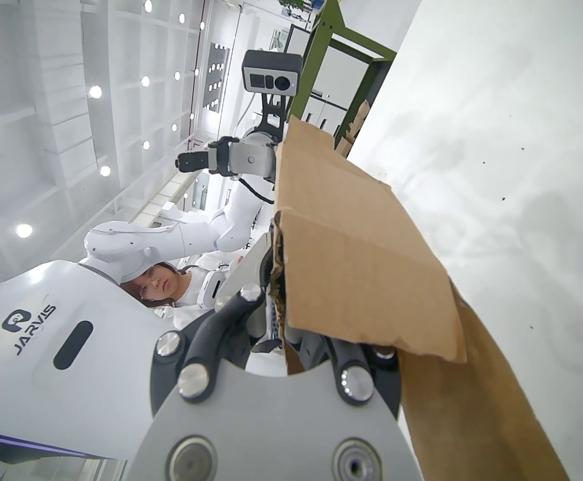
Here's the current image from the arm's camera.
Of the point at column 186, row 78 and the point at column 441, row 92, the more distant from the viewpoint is the point at column 186, row 78.
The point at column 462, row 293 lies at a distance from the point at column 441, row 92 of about 0.30 m.
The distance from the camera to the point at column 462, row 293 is 0.23 m.
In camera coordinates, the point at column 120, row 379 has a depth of 0.31 m.
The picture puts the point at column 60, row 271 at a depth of 0.35 m.
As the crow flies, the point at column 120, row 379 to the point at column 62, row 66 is 4.75 m.
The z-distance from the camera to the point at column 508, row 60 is 0.22 m.
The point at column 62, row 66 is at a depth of 2.82 m.
